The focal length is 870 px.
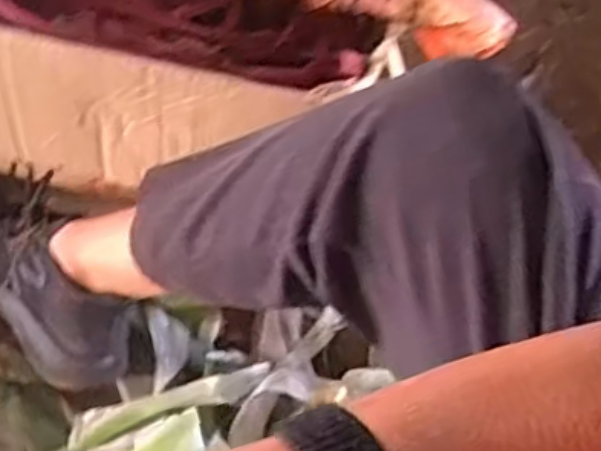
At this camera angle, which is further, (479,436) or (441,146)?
(441,146)

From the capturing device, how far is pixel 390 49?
64.1 centimetres

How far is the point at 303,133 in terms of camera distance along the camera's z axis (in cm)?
48.4

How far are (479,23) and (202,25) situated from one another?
23.7cm

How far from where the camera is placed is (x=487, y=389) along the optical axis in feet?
0.813

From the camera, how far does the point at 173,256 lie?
596mm

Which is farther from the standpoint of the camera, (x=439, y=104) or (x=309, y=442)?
(x=439, y=104)

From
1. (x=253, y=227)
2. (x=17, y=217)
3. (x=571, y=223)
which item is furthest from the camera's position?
(x=17, y=217)

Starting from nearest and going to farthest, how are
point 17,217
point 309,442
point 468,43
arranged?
point 309,442
point 468,43
point 17,217

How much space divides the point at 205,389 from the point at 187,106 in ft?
0.811

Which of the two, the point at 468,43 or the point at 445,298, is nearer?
the point at 445,298

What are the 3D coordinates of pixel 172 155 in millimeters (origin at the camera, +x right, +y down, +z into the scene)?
(-94, -51, 631)

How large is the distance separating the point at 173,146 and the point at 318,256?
19.8cm

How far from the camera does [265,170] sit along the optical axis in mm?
507

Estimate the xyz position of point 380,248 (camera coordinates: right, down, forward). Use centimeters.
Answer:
(4.0, 1.2, 45.2)

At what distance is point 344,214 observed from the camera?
1.507 ft

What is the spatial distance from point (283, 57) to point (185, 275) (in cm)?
20.1

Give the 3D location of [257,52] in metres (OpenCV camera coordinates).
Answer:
(-0.035, -0.135, 0.697)

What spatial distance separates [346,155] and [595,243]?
12.5 cm

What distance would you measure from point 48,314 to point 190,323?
132mm

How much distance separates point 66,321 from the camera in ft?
2.273

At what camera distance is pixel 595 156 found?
91.9 cm

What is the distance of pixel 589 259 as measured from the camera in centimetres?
41.2
